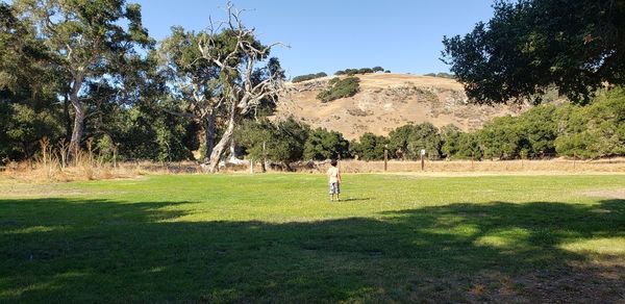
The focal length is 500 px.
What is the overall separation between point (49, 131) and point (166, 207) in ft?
98.6

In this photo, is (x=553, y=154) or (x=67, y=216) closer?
(x=67, y=216)

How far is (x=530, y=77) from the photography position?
1013 cm

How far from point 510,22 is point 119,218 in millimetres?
10069

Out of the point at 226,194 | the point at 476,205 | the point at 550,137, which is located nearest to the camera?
the point at 476,205

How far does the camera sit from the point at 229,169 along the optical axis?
161ft

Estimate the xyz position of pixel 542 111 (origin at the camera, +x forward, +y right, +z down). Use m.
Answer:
(64.88, 29.57, -5.16)

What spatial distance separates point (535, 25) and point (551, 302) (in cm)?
546

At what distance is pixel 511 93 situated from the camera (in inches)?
435

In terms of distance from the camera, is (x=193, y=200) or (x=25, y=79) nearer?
(x=193, y=200)

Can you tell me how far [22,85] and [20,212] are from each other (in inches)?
1291

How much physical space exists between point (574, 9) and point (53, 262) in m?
9.13

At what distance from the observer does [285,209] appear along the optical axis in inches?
569

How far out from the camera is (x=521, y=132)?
6016cm

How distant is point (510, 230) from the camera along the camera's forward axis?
1029 centimetres

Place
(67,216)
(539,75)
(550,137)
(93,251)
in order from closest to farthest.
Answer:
(93,251), (539,75), (67,216), (550,137)

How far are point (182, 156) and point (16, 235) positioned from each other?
58171 millimetres

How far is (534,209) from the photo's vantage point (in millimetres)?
14117

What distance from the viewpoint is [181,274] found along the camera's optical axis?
21.4 ft

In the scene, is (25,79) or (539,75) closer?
(539,75)

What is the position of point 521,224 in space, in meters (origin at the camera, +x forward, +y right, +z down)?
(11.30, 4.68, 1.62)

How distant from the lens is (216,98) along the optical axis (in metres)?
52.4

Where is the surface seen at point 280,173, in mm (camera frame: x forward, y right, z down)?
(43031, -2713, 1824)
